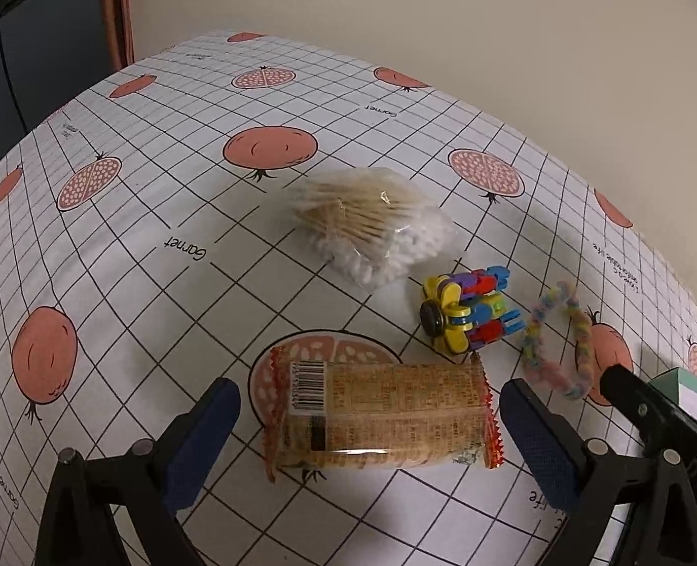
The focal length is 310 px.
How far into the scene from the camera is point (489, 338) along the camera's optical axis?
0.127 meters

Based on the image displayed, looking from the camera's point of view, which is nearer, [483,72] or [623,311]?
[623,311]

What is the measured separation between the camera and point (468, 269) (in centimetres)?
17.8

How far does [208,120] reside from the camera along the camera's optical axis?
23.3 centimetres

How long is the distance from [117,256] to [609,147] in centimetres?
47.5

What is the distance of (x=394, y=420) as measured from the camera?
0.107m

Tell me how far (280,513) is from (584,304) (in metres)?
0.229

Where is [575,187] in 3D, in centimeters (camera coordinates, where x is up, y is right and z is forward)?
(10.3, 23.6, 25.2)

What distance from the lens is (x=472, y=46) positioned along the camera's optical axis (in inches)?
10.84

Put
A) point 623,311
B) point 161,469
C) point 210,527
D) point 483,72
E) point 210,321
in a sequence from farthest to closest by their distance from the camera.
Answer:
1. point 483,72
2. point 623,311
3. point 210,321
4. point 210,527
5. point 161,469

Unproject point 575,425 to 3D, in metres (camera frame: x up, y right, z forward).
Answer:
(-0.083, 0.131, 0.132)

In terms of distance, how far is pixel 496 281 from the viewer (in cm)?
13.2

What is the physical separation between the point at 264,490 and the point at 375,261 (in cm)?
11.9

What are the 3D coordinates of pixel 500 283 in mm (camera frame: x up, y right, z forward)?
(0, 72, 136)

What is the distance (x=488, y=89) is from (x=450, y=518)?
39.9 centimetres

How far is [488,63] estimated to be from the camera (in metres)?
0.275

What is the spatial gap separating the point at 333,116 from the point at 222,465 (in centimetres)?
26.7

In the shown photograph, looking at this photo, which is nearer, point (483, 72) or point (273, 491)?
point (273, 491)

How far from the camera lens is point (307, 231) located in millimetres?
178

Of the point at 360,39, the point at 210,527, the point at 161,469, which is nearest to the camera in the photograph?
the point at 161,469

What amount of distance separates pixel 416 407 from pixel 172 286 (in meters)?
0.136

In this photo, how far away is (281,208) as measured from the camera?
0.185 meters

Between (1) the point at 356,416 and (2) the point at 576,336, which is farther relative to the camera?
(2) the point at 576,336
